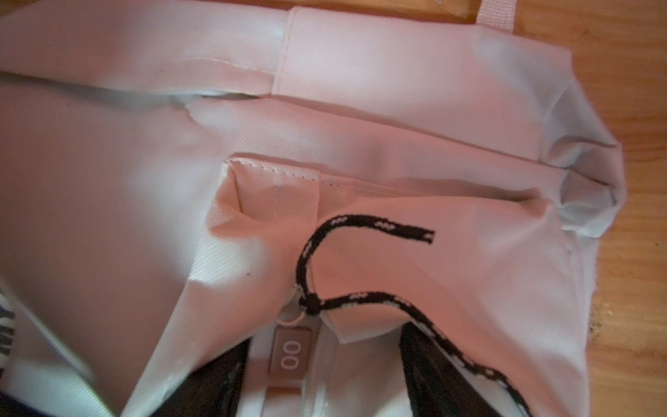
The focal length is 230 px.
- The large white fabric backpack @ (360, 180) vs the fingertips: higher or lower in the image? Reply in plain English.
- The large white fabric backpack @ (360, 180) is higher in the image.
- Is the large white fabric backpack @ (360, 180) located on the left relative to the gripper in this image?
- No
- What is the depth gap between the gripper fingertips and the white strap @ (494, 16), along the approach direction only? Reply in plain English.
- Only counting the approach direction, the white strap @ (494, 16) is forward of the fingertip plane by 9.4 cm.
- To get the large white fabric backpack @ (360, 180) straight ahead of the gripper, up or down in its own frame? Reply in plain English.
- To aim directly at the large white fabric backpack @ (360, 180), the end effector must shift, in its own frame, up.
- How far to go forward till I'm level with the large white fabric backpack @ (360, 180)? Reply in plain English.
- For the fingertips to be even with the large white fabric backpack @ (360, 180), the arm must advance 4.1 cm.
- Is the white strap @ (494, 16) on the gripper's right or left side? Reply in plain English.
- In the photo, the white strap @ (494, 16) is found to the right of the gripper.
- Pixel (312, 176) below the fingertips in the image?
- No.
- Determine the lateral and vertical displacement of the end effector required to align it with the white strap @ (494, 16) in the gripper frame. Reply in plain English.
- The alignment correction needed for the white strap @ (494, 16) in the gripper frame is 9.5 cm right and 11.5 cm up.
